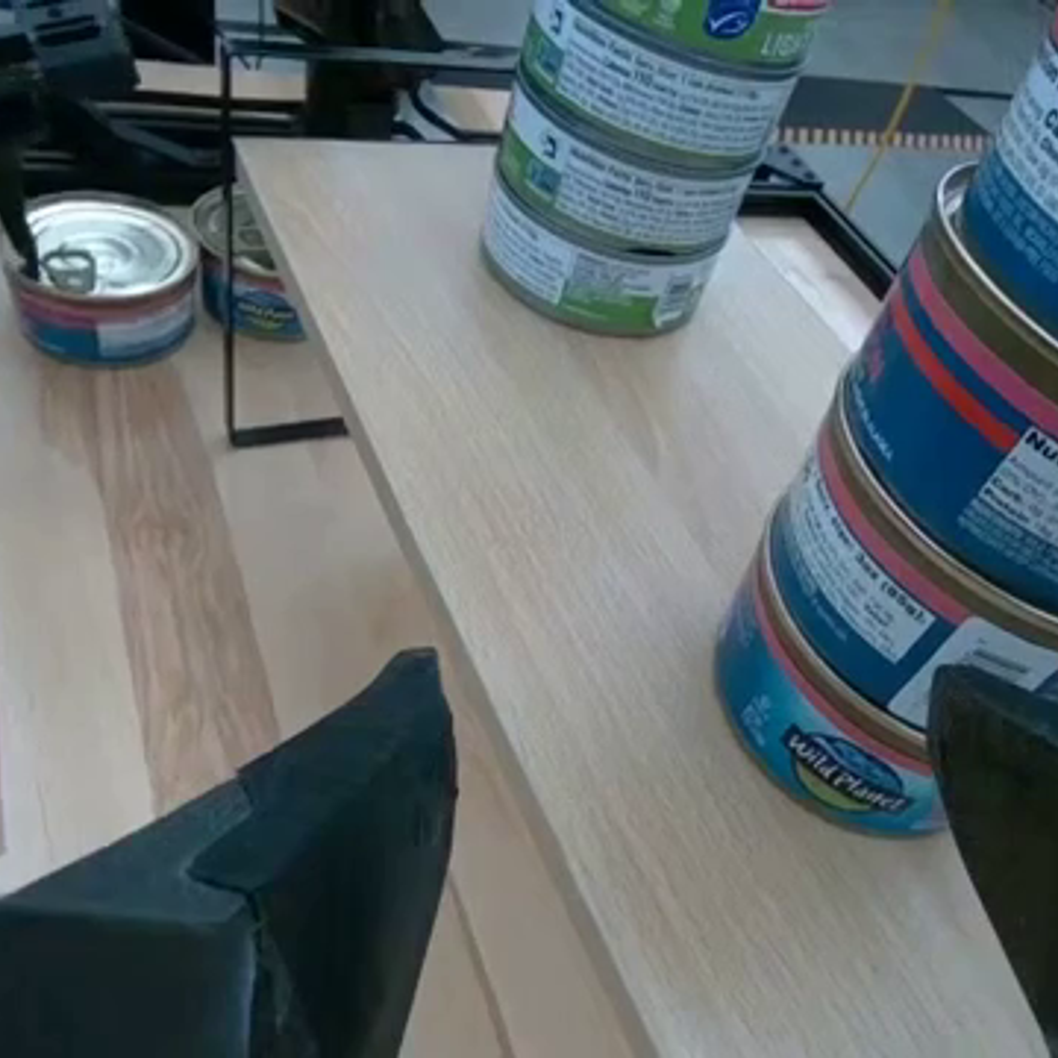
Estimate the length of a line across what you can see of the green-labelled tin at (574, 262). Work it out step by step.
Real span ≈ 7.6 cm
Edges: (486, 233), (698, 304)
Span in the image = sqrt((698 - 486)^2 + (304 - 233)^2) = 224 px
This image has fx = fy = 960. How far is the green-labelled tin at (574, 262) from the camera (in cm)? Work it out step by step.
Depth = focal length * real span / span in the image = 960 * 7.6 / 224 = 32.6 cm
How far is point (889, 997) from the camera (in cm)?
19.6
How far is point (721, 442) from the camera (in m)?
0.307
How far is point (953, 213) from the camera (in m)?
0.159
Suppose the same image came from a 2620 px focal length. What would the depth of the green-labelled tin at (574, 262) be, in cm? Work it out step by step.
Depth = focal length * real span / span in the image = 2620 * 7.6 / 224 = 88.9 cm
